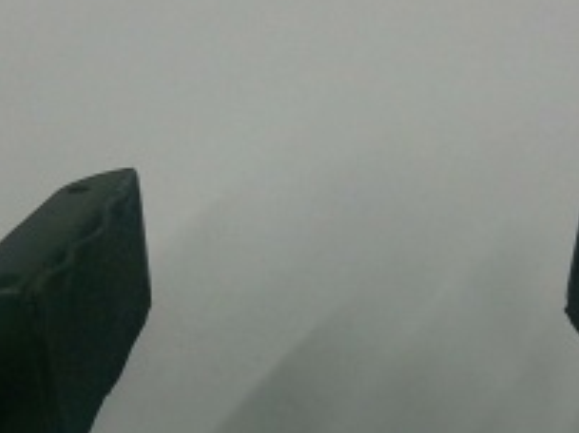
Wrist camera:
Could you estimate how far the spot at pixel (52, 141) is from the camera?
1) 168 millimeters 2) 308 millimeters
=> 1)
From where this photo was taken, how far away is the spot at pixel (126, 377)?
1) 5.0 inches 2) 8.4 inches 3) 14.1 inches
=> 1)
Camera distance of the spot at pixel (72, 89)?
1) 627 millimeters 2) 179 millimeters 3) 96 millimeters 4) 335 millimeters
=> 2)
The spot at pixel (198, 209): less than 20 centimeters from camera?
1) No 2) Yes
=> 2)
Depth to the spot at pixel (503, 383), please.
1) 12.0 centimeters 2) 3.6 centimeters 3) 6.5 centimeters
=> 1)
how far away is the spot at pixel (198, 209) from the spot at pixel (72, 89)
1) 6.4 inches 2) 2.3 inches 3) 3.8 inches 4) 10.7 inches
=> 2)
